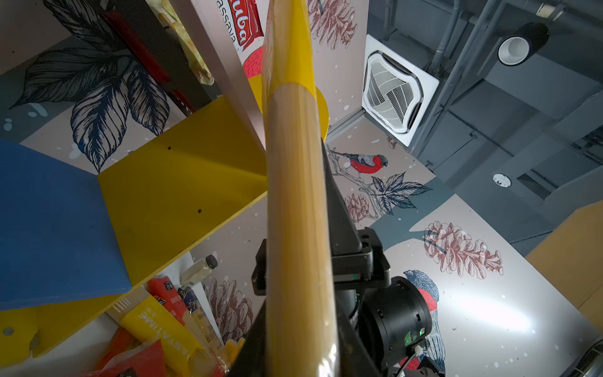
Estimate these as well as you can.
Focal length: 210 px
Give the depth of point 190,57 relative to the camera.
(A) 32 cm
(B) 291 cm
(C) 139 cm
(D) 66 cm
A
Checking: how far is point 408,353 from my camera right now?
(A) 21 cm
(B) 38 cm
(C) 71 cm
A
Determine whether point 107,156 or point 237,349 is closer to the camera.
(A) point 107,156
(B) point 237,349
A
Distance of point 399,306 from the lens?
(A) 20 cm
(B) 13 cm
A
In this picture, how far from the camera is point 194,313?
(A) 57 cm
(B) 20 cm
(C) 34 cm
A
